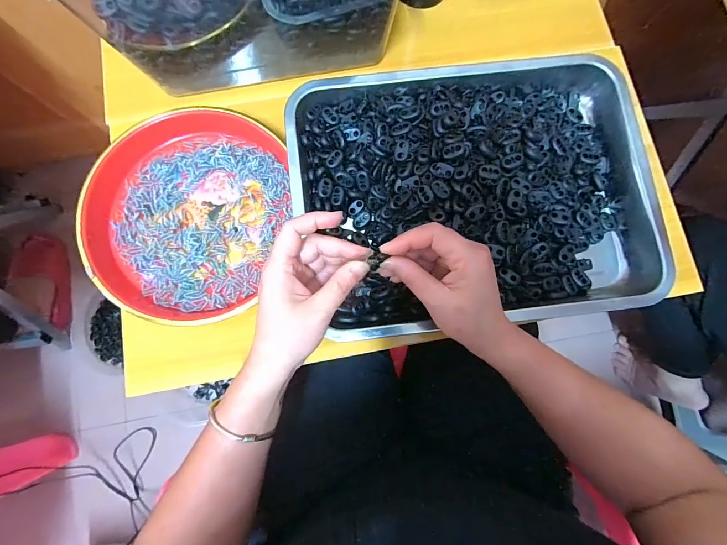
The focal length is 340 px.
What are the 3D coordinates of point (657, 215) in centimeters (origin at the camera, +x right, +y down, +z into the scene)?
(28.8, -5.6, 33.3)

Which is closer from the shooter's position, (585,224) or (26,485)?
(585,224)

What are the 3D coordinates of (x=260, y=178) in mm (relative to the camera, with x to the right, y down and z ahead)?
(-110, -102, 366)

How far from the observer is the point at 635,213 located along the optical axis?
0.354 meters

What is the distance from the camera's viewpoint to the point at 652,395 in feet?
2.763

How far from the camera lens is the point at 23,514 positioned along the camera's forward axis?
77.7 centimetres

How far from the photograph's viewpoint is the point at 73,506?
79.7cm

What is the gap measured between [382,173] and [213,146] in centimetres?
19.2

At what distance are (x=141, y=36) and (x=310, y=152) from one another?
182 millimetres

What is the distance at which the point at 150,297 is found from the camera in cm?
34.1

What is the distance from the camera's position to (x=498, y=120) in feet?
1.145

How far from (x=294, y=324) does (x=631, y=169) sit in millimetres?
374

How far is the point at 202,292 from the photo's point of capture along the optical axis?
1.130 ft

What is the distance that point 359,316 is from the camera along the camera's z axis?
331mm

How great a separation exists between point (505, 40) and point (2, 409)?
5.617 feet

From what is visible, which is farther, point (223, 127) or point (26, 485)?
point (26, 485)

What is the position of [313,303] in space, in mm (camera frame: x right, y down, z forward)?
(-37, 23, 250)

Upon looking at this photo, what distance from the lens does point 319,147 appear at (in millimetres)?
354

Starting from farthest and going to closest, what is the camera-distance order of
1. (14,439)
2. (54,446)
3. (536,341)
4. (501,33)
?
1. (14,439)
2. (54,446)
3. (501,33)
4. (536,341)

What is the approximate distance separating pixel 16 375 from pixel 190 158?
134.6 cm

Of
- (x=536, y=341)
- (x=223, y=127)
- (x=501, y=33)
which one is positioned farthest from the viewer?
(x=501, y=33)

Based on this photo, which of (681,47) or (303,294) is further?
(681,47)

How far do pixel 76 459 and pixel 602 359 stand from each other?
1.293 metres
